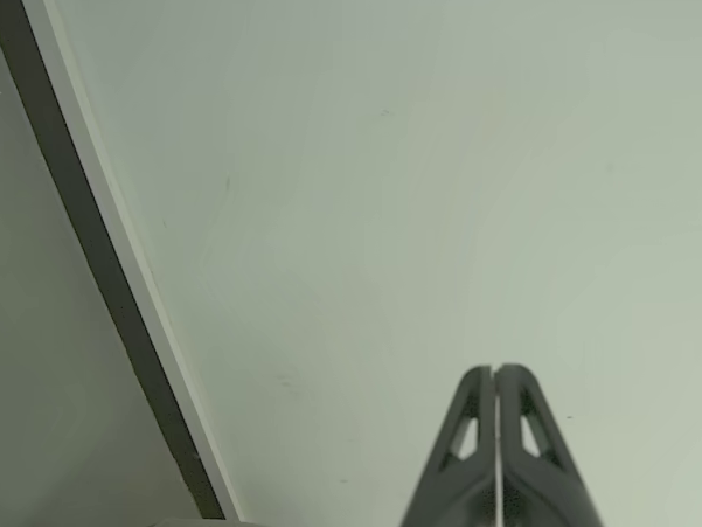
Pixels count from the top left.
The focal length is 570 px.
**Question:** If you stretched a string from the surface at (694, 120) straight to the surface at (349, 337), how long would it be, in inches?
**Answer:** About 19 in apart.

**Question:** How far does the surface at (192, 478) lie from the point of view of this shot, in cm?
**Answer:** Somewhere near 95 cm.

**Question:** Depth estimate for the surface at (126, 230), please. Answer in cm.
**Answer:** Somewhere near 74 cm.

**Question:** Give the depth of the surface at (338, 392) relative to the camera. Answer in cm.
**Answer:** Roughly 80 cm.

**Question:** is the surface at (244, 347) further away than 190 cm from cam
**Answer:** No.

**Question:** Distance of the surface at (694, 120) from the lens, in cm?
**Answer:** Approximately 54 cm.

